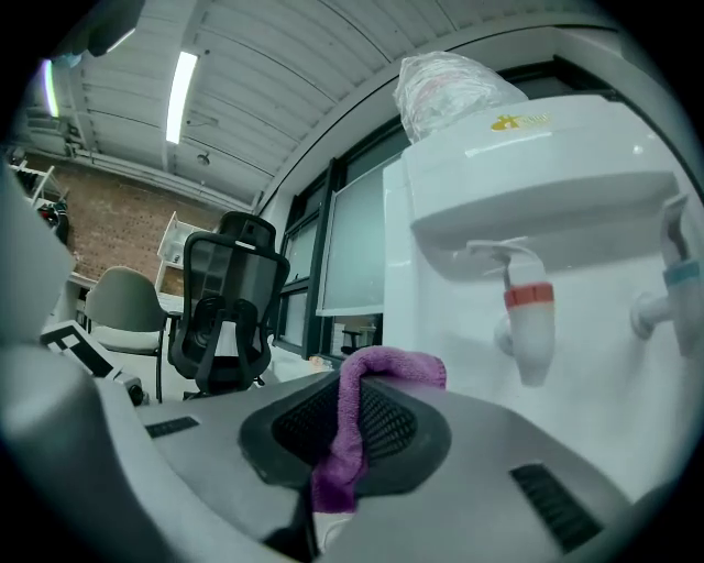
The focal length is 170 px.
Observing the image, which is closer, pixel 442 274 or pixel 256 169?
pixel 442 274

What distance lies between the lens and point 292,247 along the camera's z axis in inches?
78.80

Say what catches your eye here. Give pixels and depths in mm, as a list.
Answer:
- cloth (350, 441): 88 mm

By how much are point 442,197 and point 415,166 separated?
0.051 meters

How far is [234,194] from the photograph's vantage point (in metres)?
2.372

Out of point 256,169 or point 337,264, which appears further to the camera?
point 256,169

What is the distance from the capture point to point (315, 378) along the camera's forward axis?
9.4 centimetres

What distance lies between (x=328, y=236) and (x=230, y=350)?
1147 mm

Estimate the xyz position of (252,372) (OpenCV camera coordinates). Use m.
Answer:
(-0.470, 0.401, 0.668)

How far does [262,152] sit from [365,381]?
2802 millimetres

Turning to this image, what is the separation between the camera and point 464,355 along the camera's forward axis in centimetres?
10.3

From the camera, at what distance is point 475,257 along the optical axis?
4.37 inches

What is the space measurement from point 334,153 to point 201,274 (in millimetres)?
1884

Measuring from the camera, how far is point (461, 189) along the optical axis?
0.094 m

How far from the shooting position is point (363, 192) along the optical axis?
1.262m

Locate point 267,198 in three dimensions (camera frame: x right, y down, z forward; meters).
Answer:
(-1.365, -1.443, 2.347)

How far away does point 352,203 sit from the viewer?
52.41 inches
